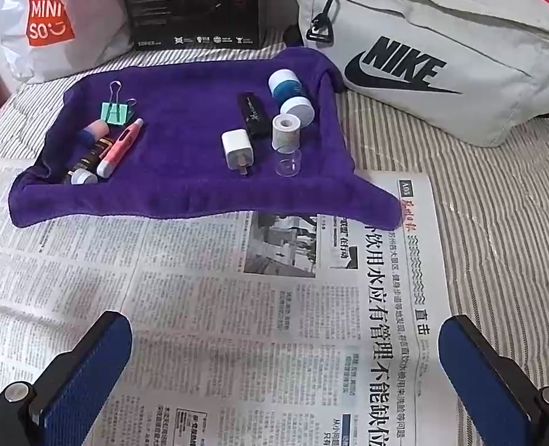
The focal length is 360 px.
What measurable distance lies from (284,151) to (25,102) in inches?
17.53

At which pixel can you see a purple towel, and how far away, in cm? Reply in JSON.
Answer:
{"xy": [184, 188], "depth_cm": 31.1}

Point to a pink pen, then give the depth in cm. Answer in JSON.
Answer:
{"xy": [122, 148], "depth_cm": 37.2}

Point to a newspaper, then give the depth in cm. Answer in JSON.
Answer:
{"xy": [231, 341], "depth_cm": 26.7}

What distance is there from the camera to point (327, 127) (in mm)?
361

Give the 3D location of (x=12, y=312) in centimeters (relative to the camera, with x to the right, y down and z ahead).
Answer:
(-24.8, 8.6, 27.0)

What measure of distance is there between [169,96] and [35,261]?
0.263 metres

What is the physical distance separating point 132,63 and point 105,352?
53.7 cm

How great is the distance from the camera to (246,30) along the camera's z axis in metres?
0.486

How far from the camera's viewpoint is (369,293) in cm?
28.9

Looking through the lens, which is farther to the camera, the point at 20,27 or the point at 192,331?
the point at 20,27

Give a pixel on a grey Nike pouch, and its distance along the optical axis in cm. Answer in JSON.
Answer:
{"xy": [443, 40], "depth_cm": 32.9}

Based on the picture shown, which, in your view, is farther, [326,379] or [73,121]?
[73,121]

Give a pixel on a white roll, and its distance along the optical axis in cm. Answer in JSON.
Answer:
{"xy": [286, 132], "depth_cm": 35.5}

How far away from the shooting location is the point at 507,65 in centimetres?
30.3

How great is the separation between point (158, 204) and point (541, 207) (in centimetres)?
42.0

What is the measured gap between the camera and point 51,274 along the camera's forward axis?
0.980 feet

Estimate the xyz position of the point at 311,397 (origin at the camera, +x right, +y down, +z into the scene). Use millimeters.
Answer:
(26, 127, 241)

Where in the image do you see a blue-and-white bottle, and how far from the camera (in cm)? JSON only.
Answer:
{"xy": [287, 88], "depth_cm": 38.8}

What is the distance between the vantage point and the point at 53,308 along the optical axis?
0.906 feet

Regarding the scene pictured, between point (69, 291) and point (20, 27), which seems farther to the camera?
point (20, 27)

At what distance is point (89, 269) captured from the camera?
304 mm

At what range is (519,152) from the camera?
39.1 centimetres
